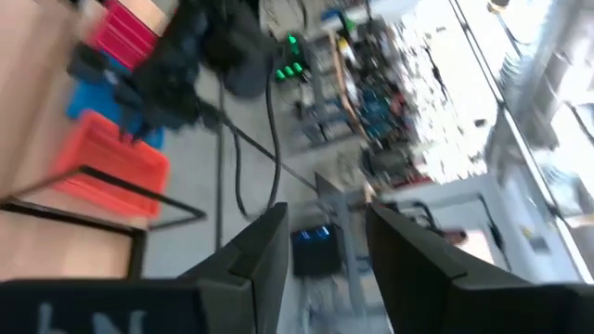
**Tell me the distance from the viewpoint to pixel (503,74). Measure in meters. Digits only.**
3.588

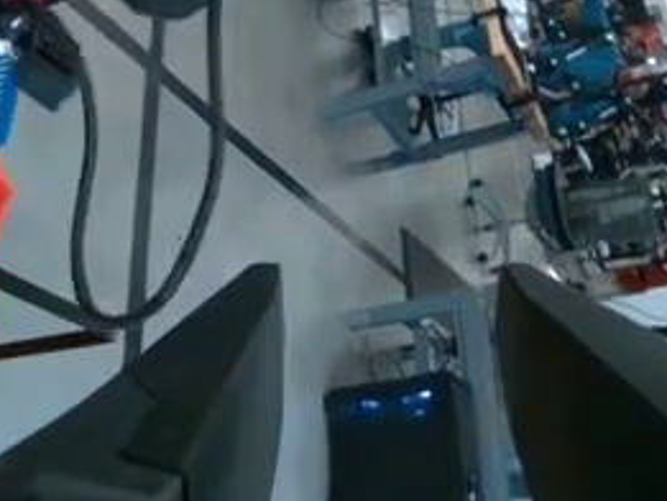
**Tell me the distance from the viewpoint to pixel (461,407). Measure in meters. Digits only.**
2.908

